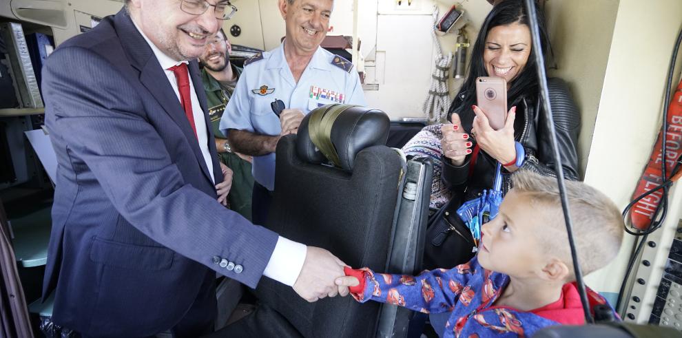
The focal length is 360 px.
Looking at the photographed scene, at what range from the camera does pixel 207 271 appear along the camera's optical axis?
4.06 ft

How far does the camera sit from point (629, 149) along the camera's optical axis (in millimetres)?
1229

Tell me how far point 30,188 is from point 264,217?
121cm

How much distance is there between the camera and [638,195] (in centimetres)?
126

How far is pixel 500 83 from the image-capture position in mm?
1061

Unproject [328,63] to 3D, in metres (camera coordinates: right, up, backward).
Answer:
(-0.06, 0.55, -1.91)

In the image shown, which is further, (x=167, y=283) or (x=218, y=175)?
(x=218, y=175)

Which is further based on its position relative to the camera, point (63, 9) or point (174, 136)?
point (63, 9)

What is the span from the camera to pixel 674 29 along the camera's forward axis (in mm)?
1129

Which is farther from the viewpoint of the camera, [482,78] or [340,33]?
[340,33]

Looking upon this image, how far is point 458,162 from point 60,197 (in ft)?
4.05

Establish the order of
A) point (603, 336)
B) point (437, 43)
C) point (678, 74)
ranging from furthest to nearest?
point (437, 43)
point (678, 74)
point (603, 336)

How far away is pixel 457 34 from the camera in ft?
14.0

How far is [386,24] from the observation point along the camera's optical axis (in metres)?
4.53

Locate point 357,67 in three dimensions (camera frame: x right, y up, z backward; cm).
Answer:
(19, 114, -407)

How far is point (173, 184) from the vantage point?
0.83m

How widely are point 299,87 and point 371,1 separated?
3.13 meters

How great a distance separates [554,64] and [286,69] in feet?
3.94

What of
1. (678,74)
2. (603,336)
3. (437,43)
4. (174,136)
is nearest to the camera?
(603,336)

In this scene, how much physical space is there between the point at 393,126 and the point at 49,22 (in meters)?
3.31

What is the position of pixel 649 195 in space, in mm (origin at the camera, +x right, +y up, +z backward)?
(1045, -89, -1234)

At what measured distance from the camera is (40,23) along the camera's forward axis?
158cm

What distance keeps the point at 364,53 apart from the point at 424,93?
3.07 feet
